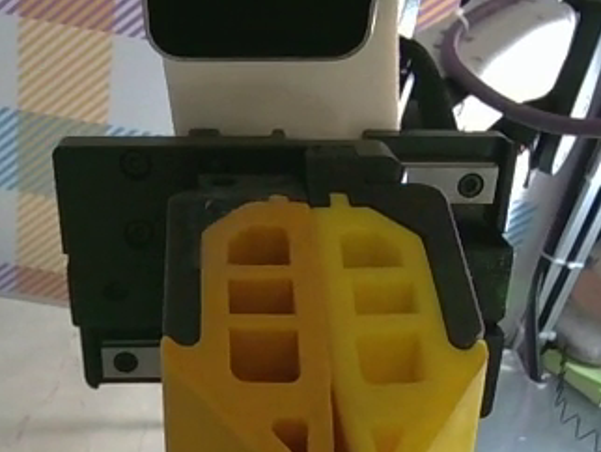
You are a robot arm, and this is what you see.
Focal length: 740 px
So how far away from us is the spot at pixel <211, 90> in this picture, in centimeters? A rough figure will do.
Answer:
16cm or so.
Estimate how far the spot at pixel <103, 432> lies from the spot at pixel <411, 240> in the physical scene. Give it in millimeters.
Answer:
They're about 507mm apart.
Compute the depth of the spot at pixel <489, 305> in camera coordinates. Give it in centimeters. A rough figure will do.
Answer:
It's roughly 17cm from the lens.
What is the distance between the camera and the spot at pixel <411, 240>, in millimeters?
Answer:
That's 129mm.
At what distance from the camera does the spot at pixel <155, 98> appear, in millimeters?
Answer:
Maybe 712mm.
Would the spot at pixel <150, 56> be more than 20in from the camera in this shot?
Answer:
Yes
